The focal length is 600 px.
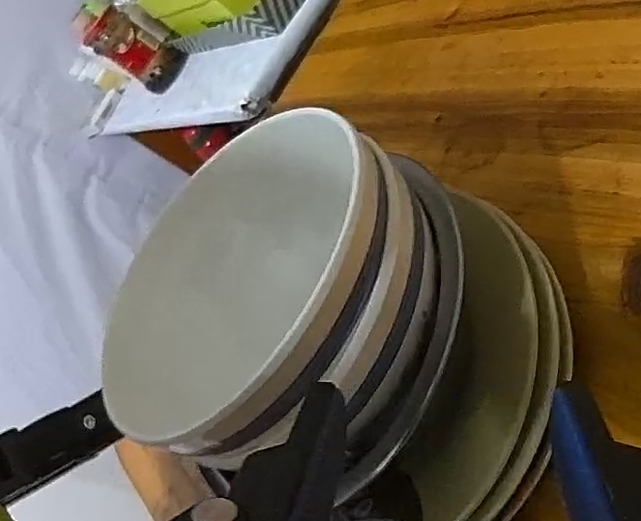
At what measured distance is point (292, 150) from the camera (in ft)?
0.627

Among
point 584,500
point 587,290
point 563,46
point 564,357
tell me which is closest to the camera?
point 584,500

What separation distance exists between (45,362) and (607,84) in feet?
4.020

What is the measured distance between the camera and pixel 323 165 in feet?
0.588

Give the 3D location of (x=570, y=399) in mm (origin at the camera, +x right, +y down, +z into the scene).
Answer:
(44, 25, 97)

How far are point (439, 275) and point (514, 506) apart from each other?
0.074 m

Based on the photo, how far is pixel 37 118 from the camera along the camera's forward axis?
106.1cm

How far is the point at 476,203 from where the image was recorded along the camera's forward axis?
0.647ft

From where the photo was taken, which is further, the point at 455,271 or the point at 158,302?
the point at 158,302

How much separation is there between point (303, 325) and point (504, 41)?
219 millimetres

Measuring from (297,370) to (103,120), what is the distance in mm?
1017

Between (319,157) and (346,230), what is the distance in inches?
1.94

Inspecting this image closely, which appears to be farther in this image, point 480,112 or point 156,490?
point 156,490

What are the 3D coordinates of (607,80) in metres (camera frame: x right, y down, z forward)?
(0.118, -0.076, 0.220)

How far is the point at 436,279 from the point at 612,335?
0.068 meters

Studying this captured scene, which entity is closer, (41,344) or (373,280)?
(373,280)

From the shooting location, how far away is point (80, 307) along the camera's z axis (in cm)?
118.5

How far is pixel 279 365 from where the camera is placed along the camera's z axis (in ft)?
0.438

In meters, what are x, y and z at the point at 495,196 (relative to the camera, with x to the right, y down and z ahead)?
(0.073, -0.027, 0.241)

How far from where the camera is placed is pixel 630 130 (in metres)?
0.201

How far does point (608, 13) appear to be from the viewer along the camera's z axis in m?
0.234

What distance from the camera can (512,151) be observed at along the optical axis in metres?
0.244

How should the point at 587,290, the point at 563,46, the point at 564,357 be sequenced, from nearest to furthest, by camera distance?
the point at 564,357, the point at 587,290, the point at 563,46
